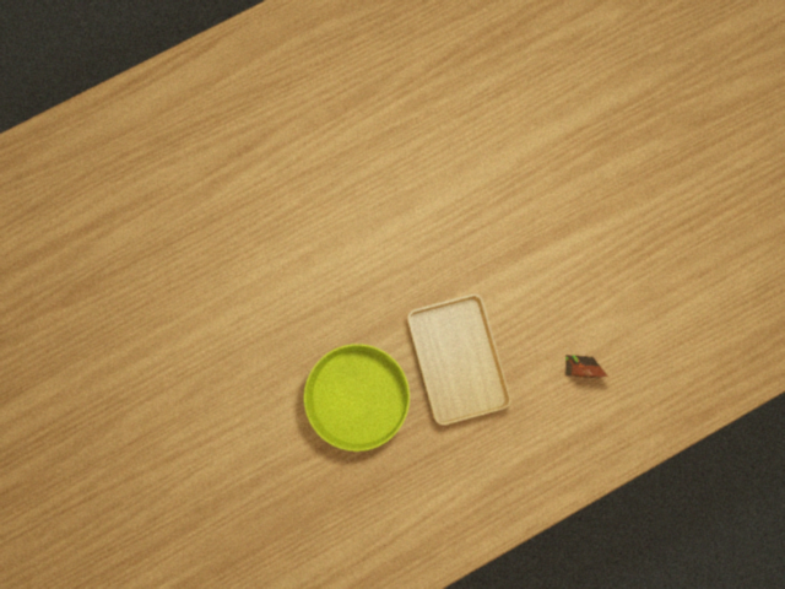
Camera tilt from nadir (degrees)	8°
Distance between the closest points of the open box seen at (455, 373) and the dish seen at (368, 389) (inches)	1.0 inches
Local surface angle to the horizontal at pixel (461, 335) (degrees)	0°
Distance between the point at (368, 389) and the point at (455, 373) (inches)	5.1 inches
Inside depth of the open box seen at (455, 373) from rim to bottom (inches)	1.6 inches
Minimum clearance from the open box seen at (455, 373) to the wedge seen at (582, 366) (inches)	3.7 inches
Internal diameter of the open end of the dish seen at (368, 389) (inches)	5.6 inches
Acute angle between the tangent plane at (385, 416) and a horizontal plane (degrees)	0°
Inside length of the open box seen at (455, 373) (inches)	6.4 inches
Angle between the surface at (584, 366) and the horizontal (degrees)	68°
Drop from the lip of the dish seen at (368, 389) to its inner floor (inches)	2.4 inches
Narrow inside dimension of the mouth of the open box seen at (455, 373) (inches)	4.2 inches
